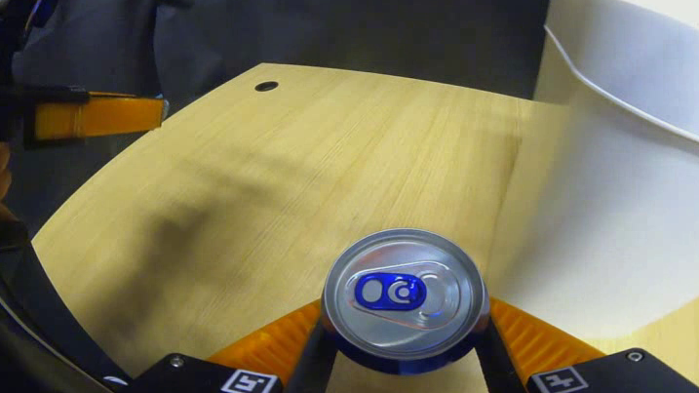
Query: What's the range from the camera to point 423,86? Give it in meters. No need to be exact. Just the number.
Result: 0.58
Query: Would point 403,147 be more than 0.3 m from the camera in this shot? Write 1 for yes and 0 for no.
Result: 1
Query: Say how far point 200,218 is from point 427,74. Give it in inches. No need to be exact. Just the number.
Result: 21
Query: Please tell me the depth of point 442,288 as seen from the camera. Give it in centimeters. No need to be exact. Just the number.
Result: 11
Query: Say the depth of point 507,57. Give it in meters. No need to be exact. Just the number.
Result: 0.46
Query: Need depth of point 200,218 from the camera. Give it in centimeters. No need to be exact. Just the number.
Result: 37
